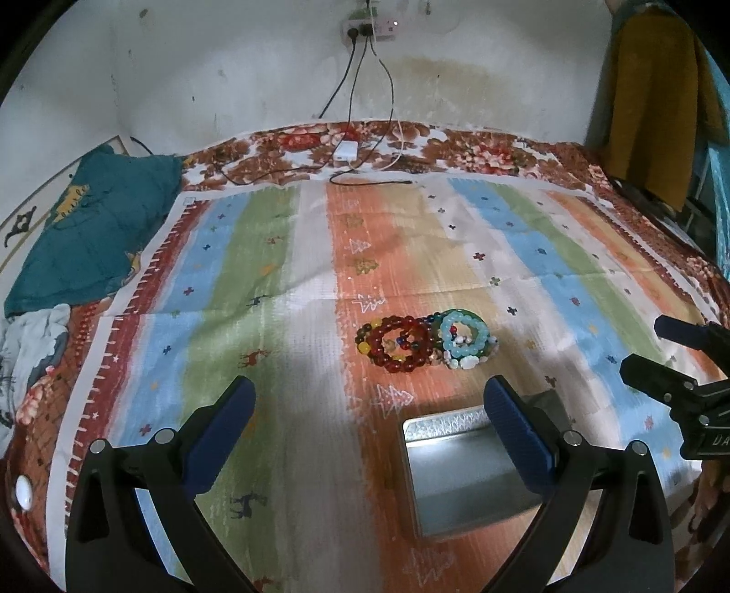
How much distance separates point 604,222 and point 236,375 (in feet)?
3.269

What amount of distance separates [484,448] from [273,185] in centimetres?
67.6

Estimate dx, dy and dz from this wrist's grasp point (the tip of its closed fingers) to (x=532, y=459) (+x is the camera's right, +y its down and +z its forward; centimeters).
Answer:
(4.9, 1.3, -6.6)

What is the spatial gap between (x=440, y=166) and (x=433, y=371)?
25.92 inches

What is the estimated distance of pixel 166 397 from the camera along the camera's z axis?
0.241m

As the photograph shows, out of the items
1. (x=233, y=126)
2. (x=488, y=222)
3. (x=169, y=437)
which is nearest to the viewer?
(x=169, y=437)

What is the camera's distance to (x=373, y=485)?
200mm

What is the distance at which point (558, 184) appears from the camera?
30.38 inches

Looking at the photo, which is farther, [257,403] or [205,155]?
[205,155]

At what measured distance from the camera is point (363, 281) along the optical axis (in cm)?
38.1

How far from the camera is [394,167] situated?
70.0cm

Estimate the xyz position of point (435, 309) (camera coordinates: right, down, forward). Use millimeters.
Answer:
(85, 10, 353)

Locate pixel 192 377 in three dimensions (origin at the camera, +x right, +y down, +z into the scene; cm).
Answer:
(-20.0, 8.6, 26.3)

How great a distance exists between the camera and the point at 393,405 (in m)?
0.257

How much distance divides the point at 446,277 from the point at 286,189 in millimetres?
434

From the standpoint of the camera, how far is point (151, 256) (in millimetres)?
430

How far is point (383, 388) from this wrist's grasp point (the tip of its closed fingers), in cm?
15.1

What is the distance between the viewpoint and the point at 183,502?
1.68 inches

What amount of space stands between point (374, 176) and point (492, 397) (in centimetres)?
65.7

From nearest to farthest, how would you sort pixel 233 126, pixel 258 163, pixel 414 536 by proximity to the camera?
pixel 414 536 < pixel 258 163 < pixel 233 126

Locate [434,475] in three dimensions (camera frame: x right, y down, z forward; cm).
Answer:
(5.6, 15.1, 20.6)

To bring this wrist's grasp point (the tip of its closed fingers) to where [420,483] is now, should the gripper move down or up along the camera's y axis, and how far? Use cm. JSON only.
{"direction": "down", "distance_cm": 12.1}

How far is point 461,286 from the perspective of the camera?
0.382 metres

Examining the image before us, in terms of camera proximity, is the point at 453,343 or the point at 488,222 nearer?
the point at 453,343

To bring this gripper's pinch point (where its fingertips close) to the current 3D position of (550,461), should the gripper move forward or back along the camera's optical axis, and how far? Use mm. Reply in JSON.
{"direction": "back", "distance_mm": 75}

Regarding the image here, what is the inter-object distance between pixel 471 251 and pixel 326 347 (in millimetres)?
286

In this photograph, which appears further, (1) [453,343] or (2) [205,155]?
(2) [205,155]
